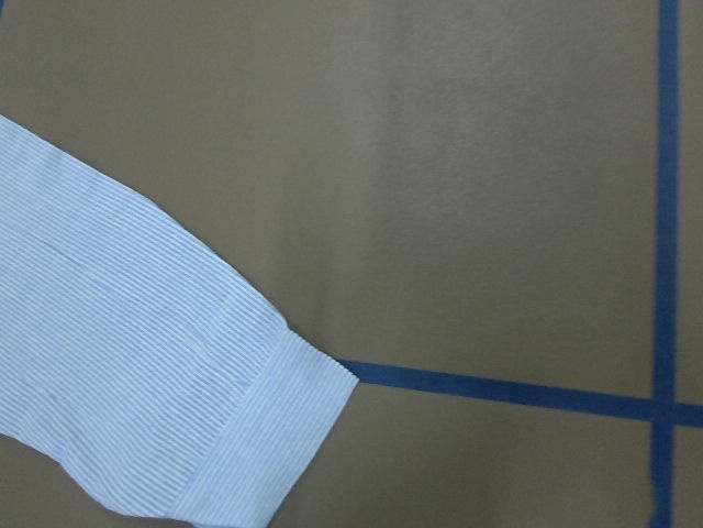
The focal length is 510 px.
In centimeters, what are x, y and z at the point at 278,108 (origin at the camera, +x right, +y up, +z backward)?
(-4.1, 8.5, -28.1)

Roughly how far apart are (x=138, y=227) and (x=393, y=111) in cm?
15.3

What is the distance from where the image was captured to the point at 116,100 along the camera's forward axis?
0.978 ft

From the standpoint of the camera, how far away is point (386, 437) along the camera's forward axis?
0.244 meters

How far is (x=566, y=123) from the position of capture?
0.256 metres

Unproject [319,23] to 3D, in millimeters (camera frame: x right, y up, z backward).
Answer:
(-19, 135, -287)

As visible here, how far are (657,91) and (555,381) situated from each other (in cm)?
15.2

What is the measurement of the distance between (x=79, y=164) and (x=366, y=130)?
167 mm

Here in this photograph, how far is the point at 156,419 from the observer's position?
25.8 cm

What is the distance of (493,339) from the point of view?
0.801 ft

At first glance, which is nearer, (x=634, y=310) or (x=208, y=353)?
(x=634, y=310)

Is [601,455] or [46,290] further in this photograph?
[46,290]

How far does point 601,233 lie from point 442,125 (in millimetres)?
95

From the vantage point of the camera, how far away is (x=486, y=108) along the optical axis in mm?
264

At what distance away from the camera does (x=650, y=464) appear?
0.740 ft

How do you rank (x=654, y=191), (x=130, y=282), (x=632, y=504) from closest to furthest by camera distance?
(x=632, y=504) → (x=654, y=191) → (x=130, y=282)

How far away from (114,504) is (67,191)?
0.172 m

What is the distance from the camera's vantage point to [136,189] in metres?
0.287

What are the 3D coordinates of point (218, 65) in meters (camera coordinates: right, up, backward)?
(-0.077, 0.113, -0.292)

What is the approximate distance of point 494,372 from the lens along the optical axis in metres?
0.242

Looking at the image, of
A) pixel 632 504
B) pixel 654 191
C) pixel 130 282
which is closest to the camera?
pixel 632 504

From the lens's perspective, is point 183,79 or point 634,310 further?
point 183,79

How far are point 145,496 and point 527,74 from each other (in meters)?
0.288
